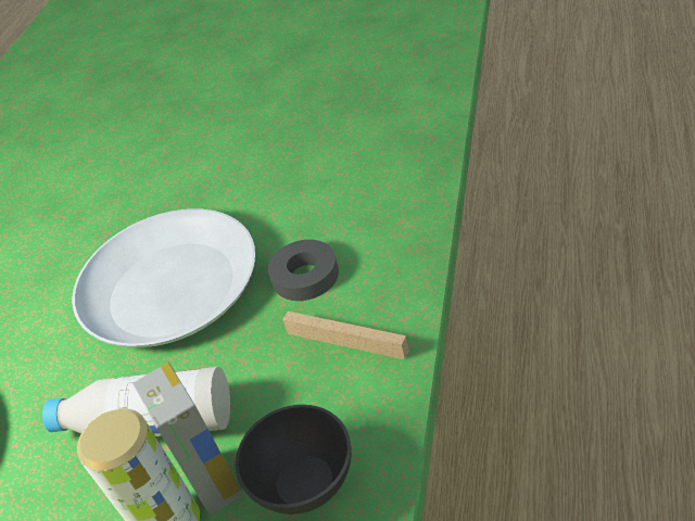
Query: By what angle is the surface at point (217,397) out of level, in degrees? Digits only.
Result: 90
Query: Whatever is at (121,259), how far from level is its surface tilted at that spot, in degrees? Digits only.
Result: 33
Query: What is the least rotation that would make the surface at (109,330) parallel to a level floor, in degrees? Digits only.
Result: 33
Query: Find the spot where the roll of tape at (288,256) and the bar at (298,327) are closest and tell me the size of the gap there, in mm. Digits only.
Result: 33
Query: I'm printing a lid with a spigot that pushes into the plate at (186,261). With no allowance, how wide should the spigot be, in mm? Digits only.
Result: 194
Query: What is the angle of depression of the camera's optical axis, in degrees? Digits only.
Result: 43
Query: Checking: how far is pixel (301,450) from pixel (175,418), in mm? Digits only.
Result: 143
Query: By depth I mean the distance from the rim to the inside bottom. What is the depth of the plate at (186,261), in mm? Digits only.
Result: 25
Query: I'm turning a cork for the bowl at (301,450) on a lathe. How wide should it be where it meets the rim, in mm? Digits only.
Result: 89
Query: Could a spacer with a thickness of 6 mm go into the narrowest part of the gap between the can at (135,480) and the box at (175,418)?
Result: no
